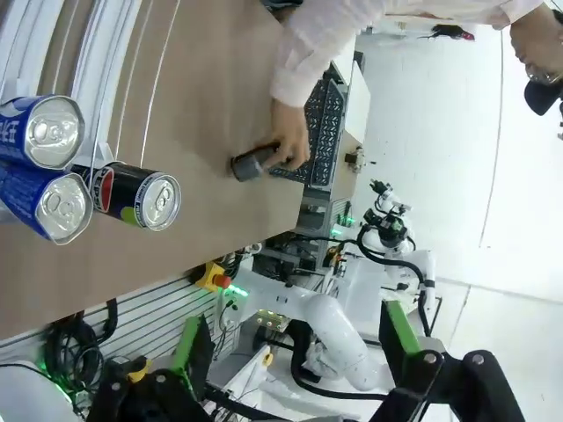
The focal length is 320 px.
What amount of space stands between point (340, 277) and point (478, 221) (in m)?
2.282

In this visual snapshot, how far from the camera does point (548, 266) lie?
3.322 meters

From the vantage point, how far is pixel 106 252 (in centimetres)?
40.4

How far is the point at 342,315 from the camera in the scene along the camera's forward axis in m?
0.945

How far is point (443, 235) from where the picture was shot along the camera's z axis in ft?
12.709

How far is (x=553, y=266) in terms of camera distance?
328.6 cm

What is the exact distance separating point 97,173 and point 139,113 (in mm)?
147

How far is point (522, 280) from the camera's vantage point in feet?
11.479

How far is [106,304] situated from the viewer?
0.580 metres

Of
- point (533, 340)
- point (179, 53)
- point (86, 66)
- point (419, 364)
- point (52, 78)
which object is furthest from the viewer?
point (533, 340)

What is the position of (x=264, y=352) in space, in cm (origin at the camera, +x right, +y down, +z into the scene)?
(-8.4, 59.7, 131.5)

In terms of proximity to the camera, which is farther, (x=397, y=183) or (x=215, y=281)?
(x=397, y=183)

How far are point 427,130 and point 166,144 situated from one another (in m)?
3.987

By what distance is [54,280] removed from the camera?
32.3 centimetres

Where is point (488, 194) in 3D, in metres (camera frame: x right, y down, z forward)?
(2.681, -0.280, 3.572)

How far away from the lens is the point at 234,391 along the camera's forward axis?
105.1 cm

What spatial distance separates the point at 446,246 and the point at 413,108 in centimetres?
187.8

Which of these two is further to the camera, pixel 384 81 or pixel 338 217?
pixel 384 81

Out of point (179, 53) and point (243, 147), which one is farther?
point (243, 147)

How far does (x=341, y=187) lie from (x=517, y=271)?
3045 millimetres

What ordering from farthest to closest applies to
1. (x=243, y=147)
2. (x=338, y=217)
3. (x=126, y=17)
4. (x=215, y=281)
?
(x=338, y=217) → (x=215, y=281) → (x=243, y=147) → (x=126, y=17)

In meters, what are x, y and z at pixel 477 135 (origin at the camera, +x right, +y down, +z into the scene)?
(2.507, -1.040, 3.516)

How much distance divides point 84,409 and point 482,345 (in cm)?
498.2
